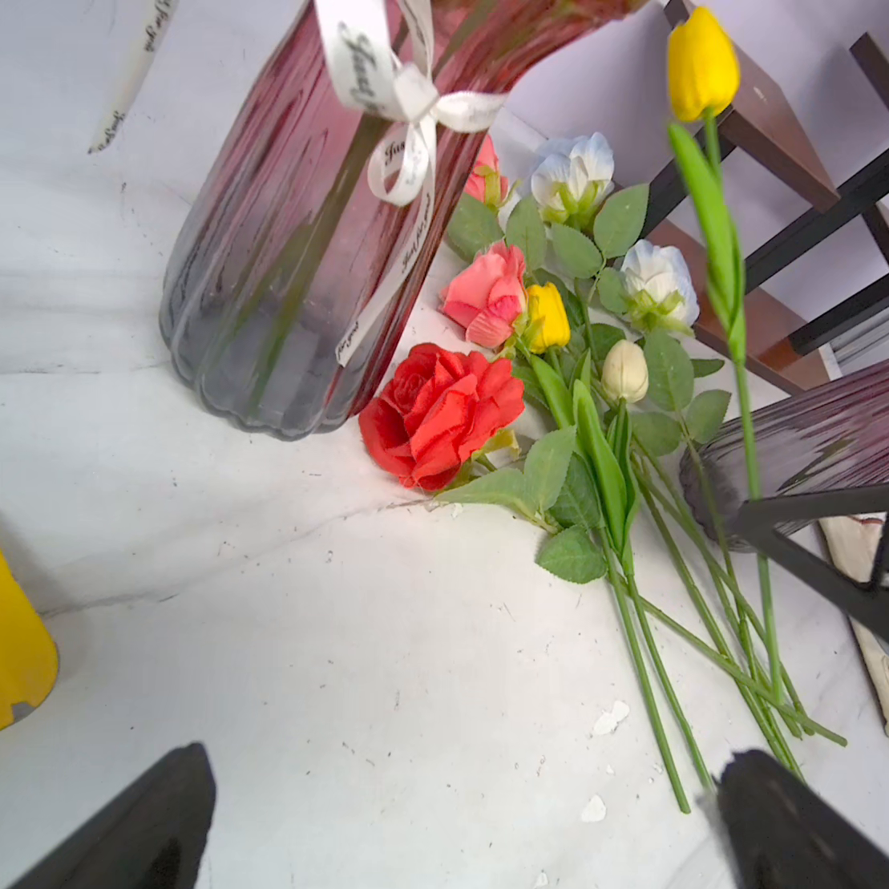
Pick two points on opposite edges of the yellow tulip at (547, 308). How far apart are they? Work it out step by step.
Physical size ~ 4.2 cm
Edges: (547, 284), (549, 348)
Size in pixels = sqrt((549 - 547)**2 + (348 - 284)**2) = 64 px
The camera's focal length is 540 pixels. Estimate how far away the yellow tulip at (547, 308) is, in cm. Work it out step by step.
Distance = focal length * physical size / size in pixels = 540 * 4.2 / 64 = 35.4 cm
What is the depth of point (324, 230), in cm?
18.0
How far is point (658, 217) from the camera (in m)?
0.53
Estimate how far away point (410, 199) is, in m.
0.16
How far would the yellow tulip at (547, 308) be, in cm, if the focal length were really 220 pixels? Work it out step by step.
Distance = focal length * physical size / size in pixels = 220 * 4.2 / 64 = 14.4 cm
